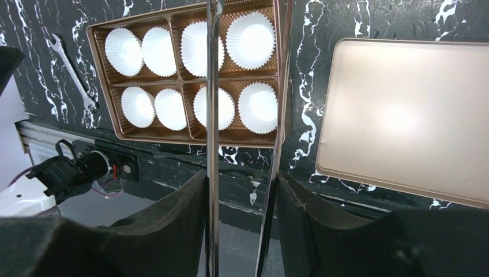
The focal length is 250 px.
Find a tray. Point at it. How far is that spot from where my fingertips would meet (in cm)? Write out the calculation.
Where the fingertips would meet: pixel (241, 173), depth ≈ 14.9 cm
Tray: pixel (405, 141), depth ≈ 34.4 cm
Ahead = object depth − fingertip depth = 34.4 − 14.9 = 19.5 cm
Right of the fingertips ≈ 22.4 cm
Down from the fingertips ≈ -1.8 cm
Total distance = √(ahead² + right² + down²) = √(19.5² + 22.4² + (-1.8)²) = 29.8 cm
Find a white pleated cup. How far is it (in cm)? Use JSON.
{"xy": [123, 43], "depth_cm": 41.9}
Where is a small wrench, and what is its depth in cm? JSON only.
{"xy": [90, 106], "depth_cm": 55.1}
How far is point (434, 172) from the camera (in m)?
0.344
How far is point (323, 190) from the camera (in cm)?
42.0
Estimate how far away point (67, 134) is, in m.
0.624
